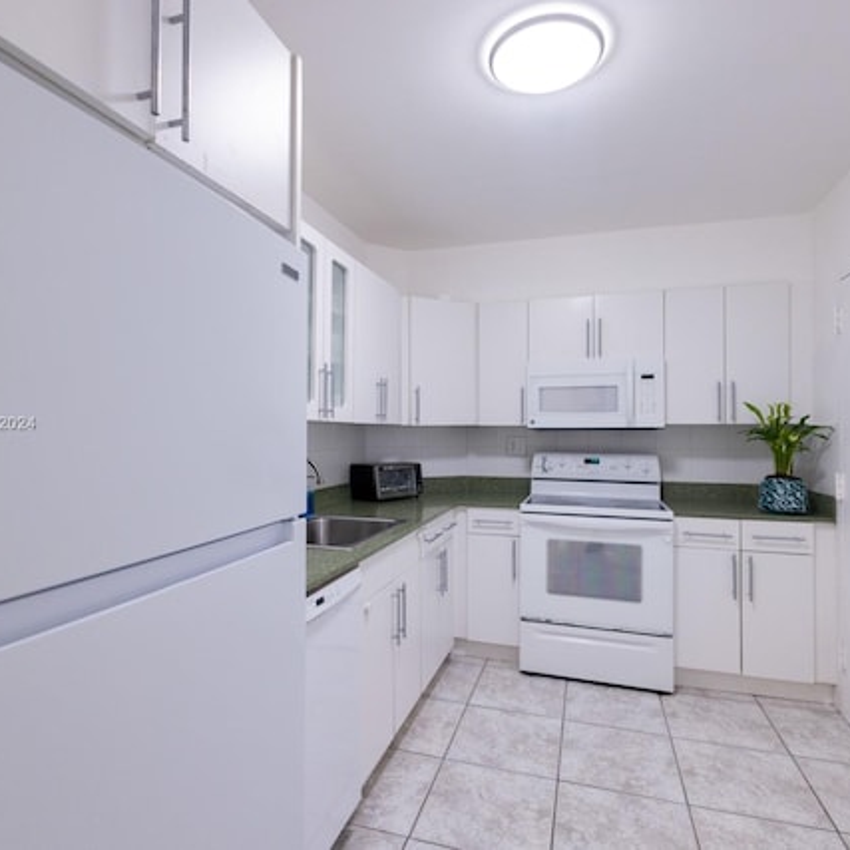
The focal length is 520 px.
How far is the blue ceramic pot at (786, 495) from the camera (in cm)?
249.0
